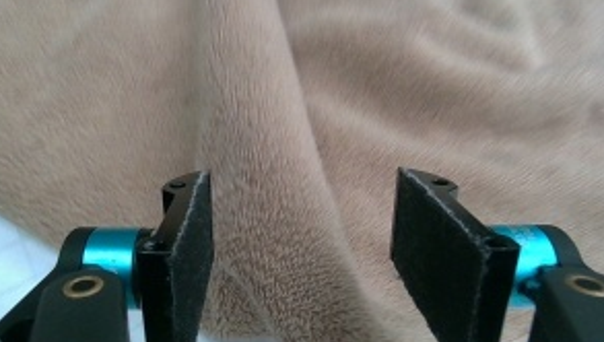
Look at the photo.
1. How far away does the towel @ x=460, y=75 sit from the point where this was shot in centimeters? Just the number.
25
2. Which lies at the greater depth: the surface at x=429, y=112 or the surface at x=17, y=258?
surface at x=429, y=112
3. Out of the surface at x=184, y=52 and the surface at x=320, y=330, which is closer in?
surface at x=320, y=330
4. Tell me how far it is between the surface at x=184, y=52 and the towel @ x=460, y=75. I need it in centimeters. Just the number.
15
